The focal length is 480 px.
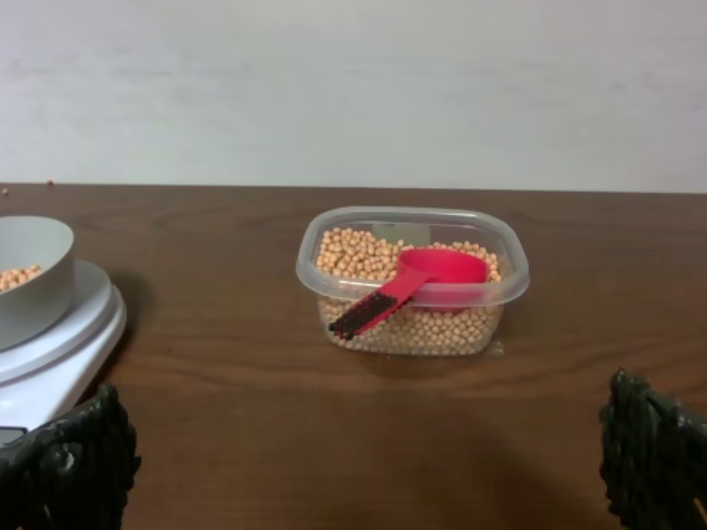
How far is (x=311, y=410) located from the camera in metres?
0.308

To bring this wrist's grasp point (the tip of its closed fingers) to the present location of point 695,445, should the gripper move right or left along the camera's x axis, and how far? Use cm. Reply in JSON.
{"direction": "right", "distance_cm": 4.9}

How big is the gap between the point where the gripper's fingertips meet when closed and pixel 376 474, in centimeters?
19.3

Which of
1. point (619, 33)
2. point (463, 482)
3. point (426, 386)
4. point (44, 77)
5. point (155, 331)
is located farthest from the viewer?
point (44, 77)

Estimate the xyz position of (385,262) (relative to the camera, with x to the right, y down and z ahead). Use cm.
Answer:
(2.4, -0.2, 36.8)

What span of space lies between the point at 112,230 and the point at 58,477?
19.42 inches

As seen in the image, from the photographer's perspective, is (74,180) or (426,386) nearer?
(426,386)

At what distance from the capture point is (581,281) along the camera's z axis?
0.431 m

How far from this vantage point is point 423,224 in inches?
15.34

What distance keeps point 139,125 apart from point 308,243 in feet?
1.167

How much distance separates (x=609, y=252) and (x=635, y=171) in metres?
0.185

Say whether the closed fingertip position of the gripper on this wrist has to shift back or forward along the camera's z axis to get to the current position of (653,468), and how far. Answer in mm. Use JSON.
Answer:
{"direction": "back", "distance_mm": 21}

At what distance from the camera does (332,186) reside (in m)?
0.614

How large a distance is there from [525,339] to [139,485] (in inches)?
10.89

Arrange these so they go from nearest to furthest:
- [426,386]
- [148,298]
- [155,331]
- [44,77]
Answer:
[426,386] < [155,331] < [148,298] < [44,77]

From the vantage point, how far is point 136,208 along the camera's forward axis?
22.20 inches

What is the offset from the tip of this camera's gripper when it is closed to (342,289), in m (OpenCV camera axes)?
(-0.007, -0.019, 0.205)

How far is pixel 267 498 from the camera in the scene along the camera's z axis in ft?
0.844

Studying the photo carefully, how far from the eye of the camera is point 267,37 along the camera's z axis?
0.519m

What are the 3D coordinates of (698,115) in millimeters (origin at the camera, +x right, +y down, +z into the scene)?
(408, -177, 554)

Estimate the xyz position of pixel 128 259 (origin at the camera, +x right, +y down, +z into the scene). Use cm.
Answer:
(-21.9, -0.5, 46.6)

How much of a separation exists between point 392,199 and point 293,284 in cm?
21.0

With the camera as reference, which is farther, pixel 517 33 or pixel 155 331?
pixel 517 33

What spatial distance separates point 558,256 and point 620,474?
41.9 centimetres

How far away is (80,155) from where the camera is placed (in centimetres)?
59.6

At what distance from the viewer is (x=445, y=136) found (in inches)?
22.65
